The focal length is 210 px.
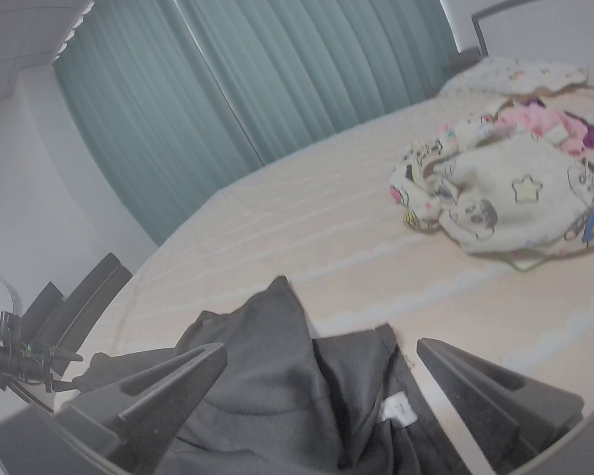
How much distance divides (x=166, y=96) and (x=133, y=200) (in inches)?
46.31

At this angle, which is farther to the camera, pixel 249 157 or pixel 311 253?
pixel 249 157

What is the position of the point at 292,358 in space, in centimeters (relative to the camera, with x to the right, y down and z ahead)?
(-0.5, 8.6, 13.7)

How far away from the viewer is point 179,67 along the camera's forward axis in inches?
48.32

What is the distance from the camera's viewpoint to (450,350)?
0.07 m

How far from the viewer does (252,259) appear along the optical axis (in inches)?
13.56

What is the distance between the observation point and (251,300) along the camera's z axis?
243 mm

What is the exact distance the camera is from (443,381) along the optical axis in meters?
0.06

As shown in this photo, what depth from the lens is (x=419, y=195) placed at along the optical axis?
22.4 centimetres

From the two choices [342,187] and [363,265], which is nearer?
[363,265]

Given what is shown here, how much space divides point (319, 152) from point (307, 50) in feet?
3.06

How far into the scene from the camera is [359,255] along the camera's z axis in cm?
23.1

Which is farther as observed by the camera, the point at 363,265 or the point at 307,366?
the point at 363,265

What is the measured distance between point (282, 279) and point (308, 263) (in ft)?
0.13

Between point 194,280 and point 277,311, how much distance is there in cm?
26.1

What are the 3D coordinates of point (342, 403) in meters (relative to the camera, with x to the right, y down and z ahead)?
(0.028, 0.109, 0.112)

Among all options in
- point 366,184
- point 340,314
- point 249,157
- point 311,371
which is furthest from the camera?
point 249,157

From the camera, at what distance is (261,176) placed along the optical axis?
1.02 metres

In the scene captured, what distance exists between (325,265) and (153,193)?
7.529 feet

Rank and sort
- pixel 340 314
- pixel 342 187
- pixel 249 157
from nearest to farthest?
pixel 340 314 → pixel 342 187 → pixel 249 157

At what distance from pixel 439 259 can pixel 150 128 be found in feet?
7.24

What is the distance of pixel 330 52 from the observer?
3.644 feet

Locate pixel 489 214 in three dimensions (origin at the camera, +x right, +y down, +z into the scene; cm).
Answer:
(14.7, -1.8, 12.2)
